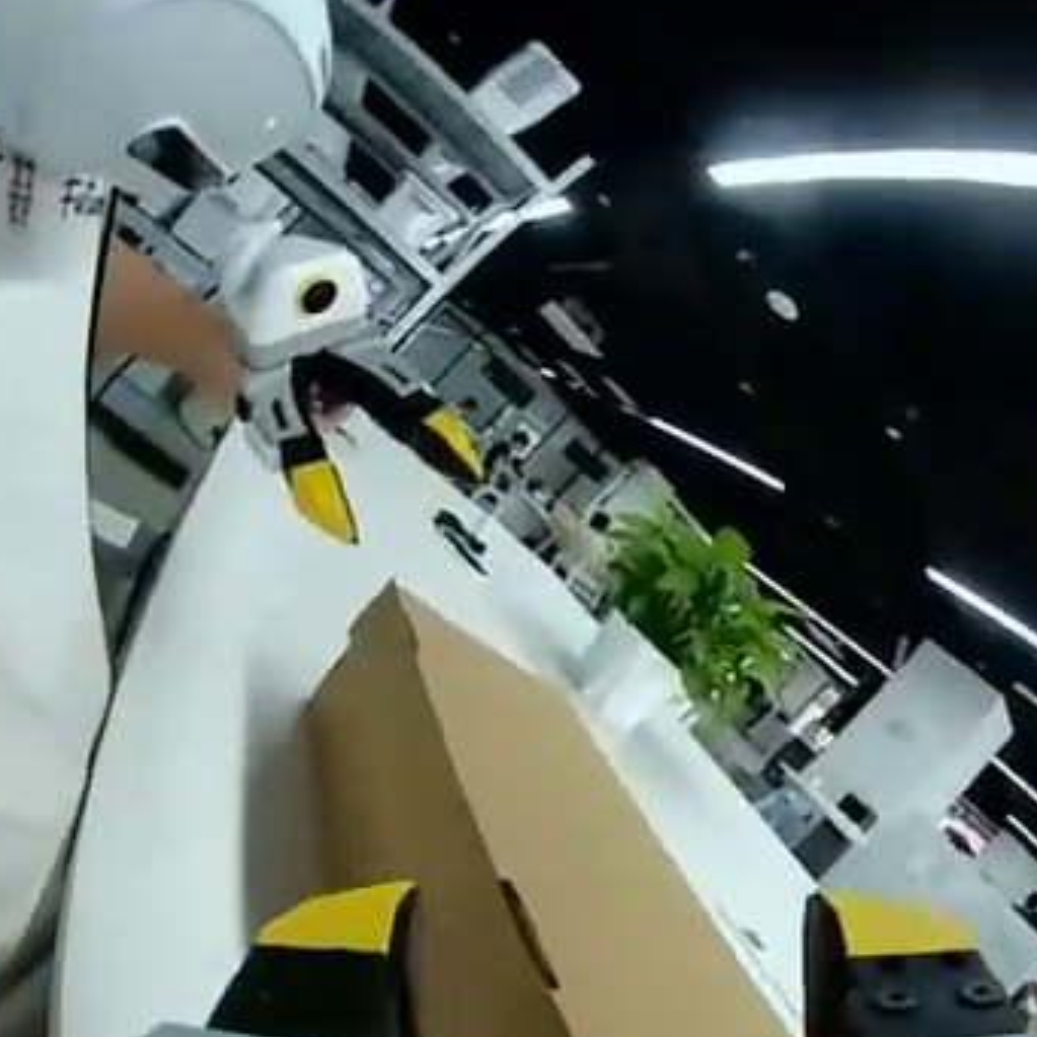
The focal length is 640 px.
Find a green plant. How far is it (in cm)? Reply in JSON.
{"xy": [685, 594], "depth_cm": 88.4}
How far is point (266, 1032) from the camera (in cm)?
6.1
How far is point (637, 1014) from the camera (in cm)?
16.6
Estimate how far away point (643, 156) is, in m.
2.884
